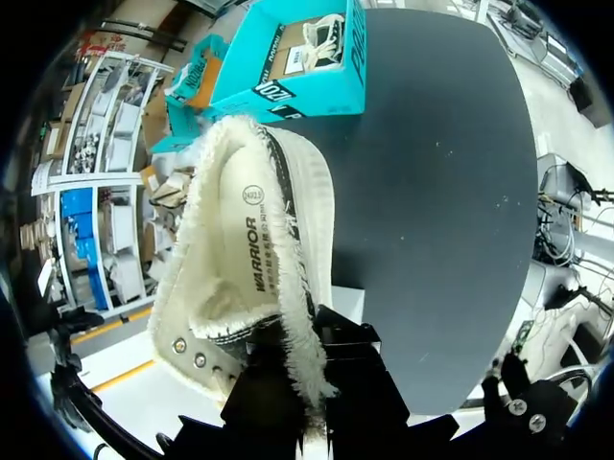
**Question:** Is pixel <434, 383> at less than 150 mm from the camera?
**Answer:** no

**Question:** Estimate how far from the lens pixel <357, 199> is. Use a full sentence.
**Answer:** Along the camera's viewing axis, pixel <357, 199> is 386 mm out.

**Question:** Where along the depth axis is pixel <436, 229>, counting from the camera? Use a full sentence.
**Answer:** Looking through the camera, pixel <436, 229> is about 329 mm away.

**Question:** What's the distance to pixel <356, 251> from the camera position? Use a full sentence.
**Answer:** Pixel <356, 251> sits 400 mm from the camera.

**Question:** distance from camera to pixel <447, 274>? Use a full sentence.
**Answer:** The scene depth at pixel <447, 274> is 328 mm.

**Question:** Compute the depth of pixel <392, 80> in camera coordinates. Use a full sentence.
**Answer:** Along the camera's viewing axis, pixel <392, 80> is 312 mm out.

